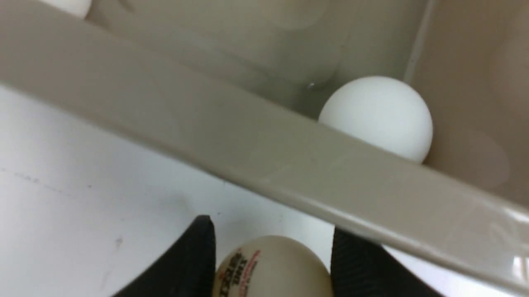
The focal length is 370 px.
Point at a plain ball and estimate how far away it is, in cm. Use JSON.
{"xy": [272, 267], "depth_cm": 9.8}
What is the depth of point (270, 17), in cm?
14.6
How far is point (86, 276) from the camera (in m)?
0.128
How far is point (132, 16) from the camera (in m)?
0.136
